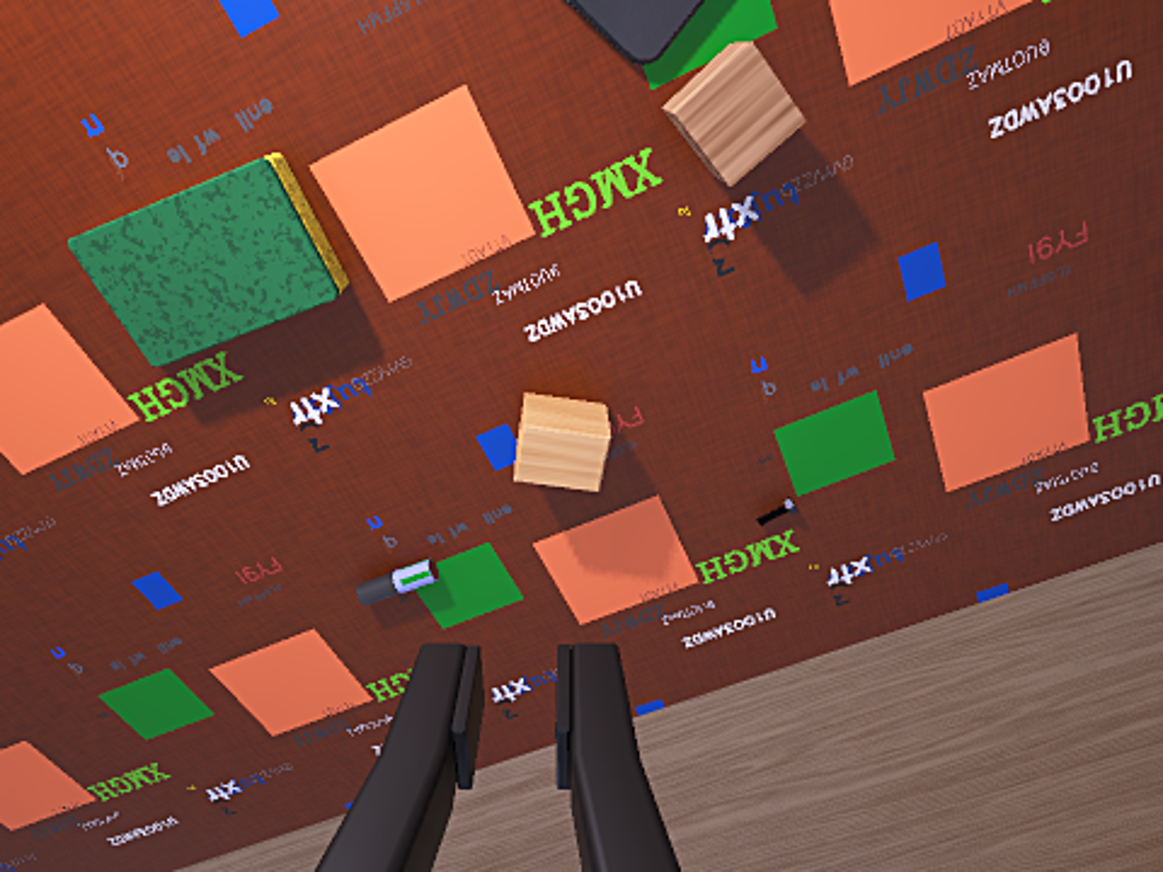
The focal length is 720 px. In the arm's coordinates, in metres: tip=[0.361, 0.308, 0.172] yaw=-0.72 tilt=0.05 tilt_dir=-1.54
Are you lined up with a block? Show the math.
Block: at (563, 442)
Going straight down, the gripper lands at: (538, 276)
Offset right in the image: about 0.011 m
Offset up in the image: about -0.074 m
Image right, in the arm's axes = (cos(yaw), sin(yaw)) = (cos(-0.72), sin(-0.72)) = (0.752, -0.659)
Image up, in the arm's axes = (-sin(yaw), cos(yaw)) = (0.659, 0.752)
Move = offset right * image right + offset up * image up = 0.011 * (0.752, -0.659) + (-0.074) * (0.659, 0.752) = (-0.040, -0.063) m
Goal = tip + move = (0.361, 0.308) + (-0.040, -0.063) = (0.321, 0.245) m
Length of the move = sqrt((-0.040)^2 + (-0.063)^2) = 0.075 m
Lined up (within 0.02 m)? 0.075 >= 0.02, so no
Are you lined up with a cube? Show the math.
Cube: at (735, 112)
Going straight down, the gripper lands at: (538, 276)
Offset right in the image: about 0.084 m
Offset up in the image: about 0.077 m
Image right, in the arm's axes = (cos(yaw), sin(yaw)) = (cos(-0.72), sin(-0.72)) = (0.752, -0.659)
Image up, in the arm's axes = (-sin(yaw), cos(yaw)) = (0.659, 0.752)
Move = offset right * image right + offset up * image up = 0.084 * (0.752, -0.659) + 0.077 * (0.659, 0.752) = (0.114, 0.003) m
Goal = tip + move = (0.361, 0.308) + (0.114, 0.003) = (0.475, 0.311) m
Length of the move = sqrt(0.114^2 + 0.003^2) = 0.114 m
Lined up (within 0.02 m)? 0.114 >= 0.02, so no
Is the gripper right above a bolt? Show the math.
Bolt: at (778, 512)
Going straight down, the gripper lands at: (538, 276)
Offset right in the image: about 0.139 m
Offset up in the image: about -0.144 m
Image right, in the arm's axes = (cos(yaw), sin(yaw)) = (cos(-0.72), sin(-0.72)) = (0.752, -0.659)
Image up, in the arm's axes = (-sin(yaw), cos(yaw)) = (0.659, 0.752)
Move = offset right * image right + offset up * image up = 0.139 * (0.752, -0.659) + (-0.144) * (0.659, 0.752) = (0.010, -0.200) m
Goal = tip + move = (0.361, 0.308) + (0.010, -0.200) = (0.371, 0.108) m
Length of the move = sqrt(0.010^2 + (-0.200)^2) = 0.200 m
Lined up (within 0.02 m)? 0.200 >= 0.02, so no
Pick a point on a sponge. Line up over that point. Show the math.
Sponge: at (212, 262)
Going straight down, the gripper lands at: (538, 276)
Offset right in the image: about -0.151 m
Offset up in the image: about 0.016 m
Image right, in the arm's axes = (cos(yaw), sin(yaw)) = (cos(-0.72), sin(-0.72)) = (0.752, -0.659)
Image up, in the arm's axes = (-sin(yaw), cos(yaw)) = (0.659, 0.752)
Move = offset right * image right + offset up * image up = -0.151 * (0.752, -0.659) + 0.016 * (0.659, 0.752) = (-0.103, 0.112) m
Goal = tip + move = (0.361, 0.308) + (-0.103, 0.112) = (0.258, 0.420) m
Length of the move = sqrt((-0.103)^2 + 0.112^2) = 0.152 m
Lined up to begin with (within 0.02 m)? 0.152 >= 0.02, so no
